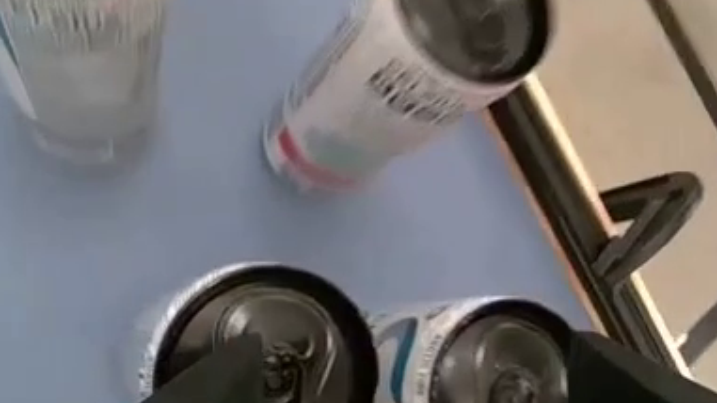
- Range to pixel <687, 258>? Reply in plain English.
- Along the camera's viewing axis, pixel <687, 258> is 1386 millimeters out.
- Range to pixel <618, 72>? Reply in plain English.
- Along the camera's viewing axis, pixel <618, 72> is 1426 millimeters out.
- Range to pixel <638, 91>? Reply in plain English.
- Along the camera's viewing axis, pixel <638, 91> is 1435 millimeters out.
- Range to pixel <335, 102>? Reply in plain English.
- Along the camera's viewing axis, pixel <335, 102> is 221 millimeters out.
